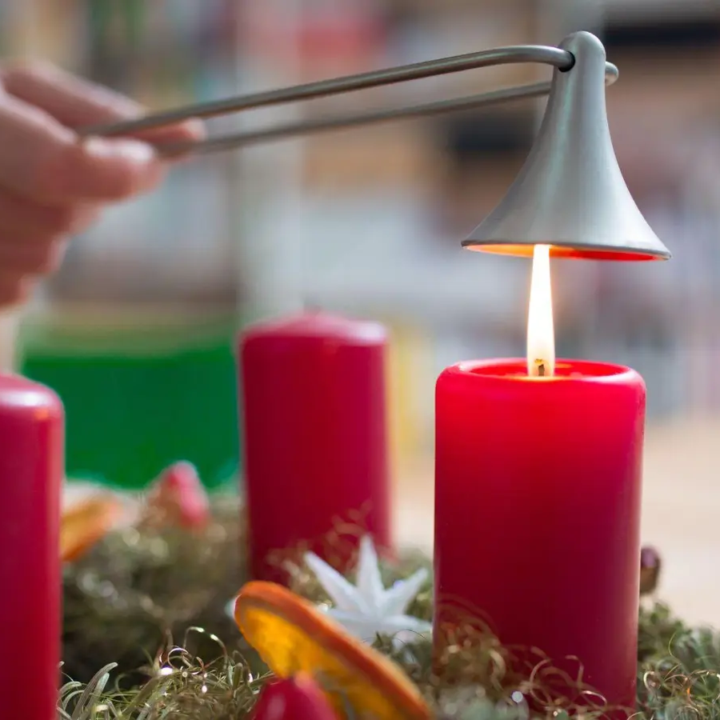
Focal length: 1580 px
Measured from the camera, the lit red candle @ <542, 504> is 38.7 cm away.
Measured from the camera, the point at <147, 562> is 57.4 cm away.
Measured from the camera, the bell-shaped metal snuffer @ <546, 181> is 37.1 cm away.
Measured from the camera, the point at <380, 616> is 42.9 cm away.
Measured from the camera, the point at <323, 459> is 51.9 cm away.
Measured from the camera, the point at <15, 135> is 51.4 cm away.
